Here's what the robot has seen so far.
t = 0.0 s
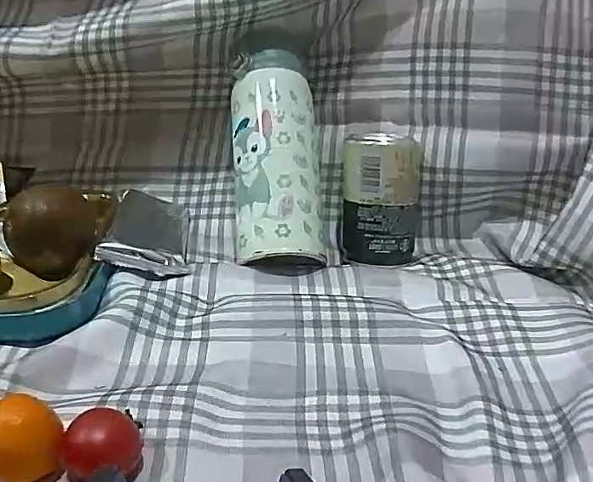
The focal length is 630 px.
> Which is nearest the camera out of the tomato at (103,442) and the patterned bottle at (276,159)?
The tomato
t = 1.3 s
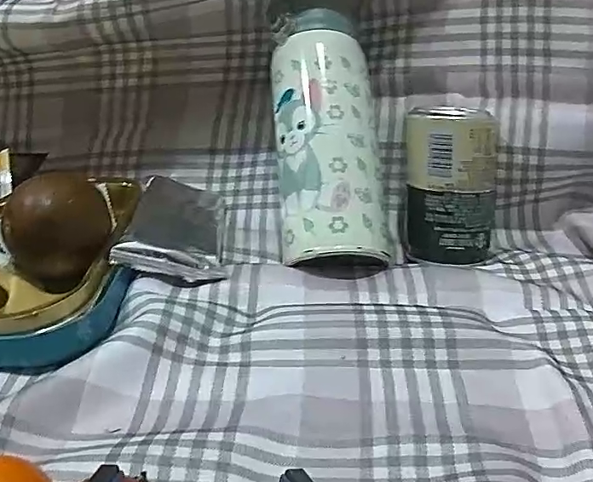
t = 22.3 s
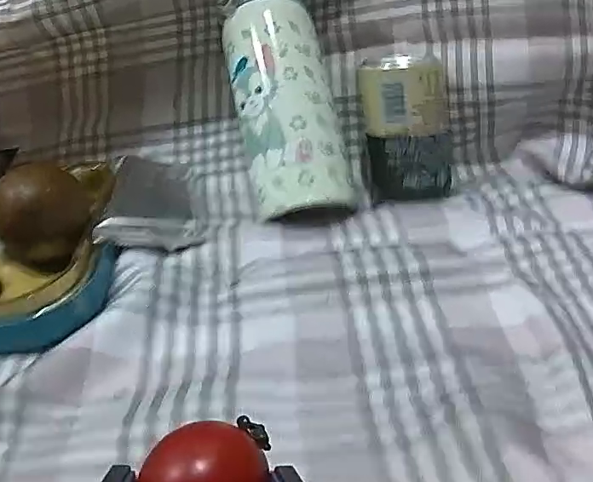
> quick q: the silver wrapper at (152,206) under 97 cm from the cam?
Yes
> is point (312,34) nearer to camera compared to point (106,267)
No
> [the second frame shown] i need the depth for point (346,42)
40.7 cm
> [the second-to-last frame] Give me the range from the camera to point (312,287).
35.5 cm
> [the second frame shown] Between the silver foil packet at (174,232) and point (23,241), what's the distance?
9.4 cm
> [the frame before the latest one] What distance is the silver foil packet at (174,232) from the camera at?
38.0 cm
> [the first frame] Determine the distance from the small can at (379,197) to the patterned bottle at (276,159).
7.9 cm
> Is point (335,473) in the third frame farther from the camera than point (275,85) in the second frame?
No
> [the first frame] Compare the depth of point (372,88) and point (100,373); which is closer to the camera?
Point (100,373)
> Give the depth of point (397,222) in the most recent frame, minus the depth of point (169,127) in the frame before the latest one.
-9.5 cm
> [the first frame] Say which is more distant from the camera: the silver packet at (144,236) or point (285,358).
The silver packet at (144,236)
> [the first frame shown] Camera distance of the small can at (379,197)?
46.1 cm
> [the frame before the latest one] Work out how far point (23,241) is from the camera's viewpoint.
32.0 cm
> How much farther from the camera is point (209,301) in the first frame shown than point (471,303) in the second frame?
6.5 cm
